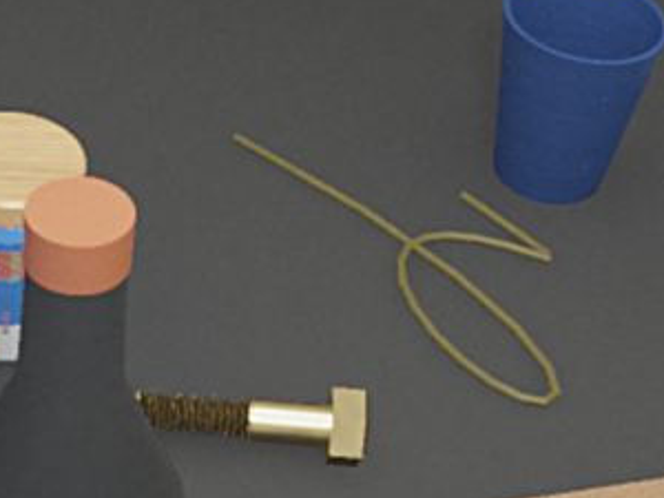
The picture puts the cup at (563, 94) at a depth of 100 centimeters.
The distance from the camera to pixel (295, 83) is 111 centimeters.
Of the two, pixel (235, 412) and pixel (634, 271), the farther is pixel (634, 271).
